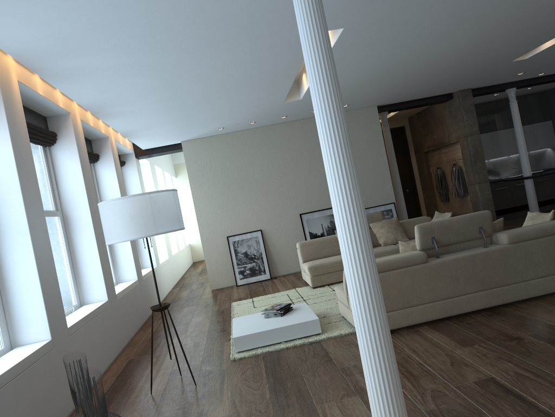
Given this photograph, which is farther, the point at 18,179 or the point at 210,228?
the point at 210,228

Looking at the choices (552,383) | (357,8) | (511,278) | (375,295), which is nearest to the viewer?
(375,295)

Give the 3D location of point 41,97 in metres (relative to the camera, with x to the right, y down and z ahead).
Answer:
(-2.47, -1.16, 5.04)

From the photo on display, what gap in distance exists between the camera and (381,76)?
23.9ft

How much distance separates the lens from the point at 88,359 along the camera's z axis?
15.8ft

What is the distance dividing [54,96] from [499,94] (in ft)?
33.9

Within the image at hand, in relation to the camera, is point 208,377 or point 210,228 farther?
point 210,228

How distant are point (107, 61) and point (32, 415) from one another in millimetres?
2984

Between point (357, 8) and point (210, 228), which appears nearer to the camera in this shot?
point (357, 8)

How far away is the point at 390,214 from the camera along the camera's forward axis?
32.1 ft

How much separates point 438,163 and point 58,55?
9742mm

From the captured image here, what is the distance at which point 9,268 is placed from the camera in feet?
13.2

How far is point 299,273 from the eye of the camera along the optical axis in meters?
9.39

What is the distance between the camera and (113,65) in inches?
178

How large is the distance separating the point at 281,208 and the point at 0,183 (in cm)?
610

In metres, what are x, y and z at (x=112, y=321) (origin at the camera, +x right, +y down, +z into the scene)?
(-2.02, 1.37, 5.87)

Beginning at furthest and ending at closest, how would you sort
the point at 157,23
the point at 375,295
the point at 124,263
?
the point at 124,263
the point at 157,23
the point at 375,295

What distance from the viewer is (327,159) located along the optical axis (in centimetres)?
257

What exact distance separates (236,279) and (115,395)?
16.5 feet

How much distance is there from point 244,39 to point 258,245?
18.0 feet

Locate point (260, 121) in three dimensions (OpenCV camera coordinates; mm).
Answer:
(-319, -1626, 8982)

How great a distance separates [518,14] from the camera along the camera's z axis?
5.48 m

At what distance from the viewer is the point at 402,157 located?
13.0 meters
